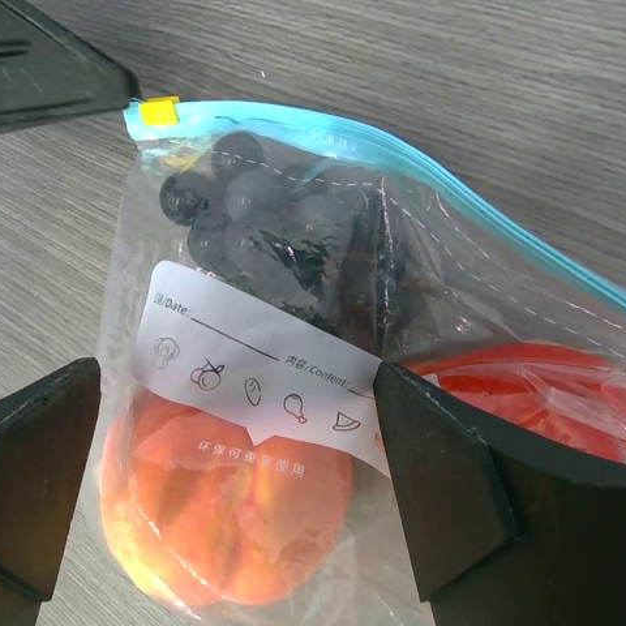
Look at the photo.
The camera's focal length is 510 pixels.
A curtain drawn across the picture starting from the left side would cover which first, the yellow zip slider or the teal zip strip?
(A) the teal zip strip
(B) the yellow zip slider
(B) the yellow zip slider

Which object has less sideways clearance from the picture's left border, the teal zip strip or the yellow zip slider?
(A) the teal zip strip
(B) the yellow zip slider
(B) the yellow zip slider

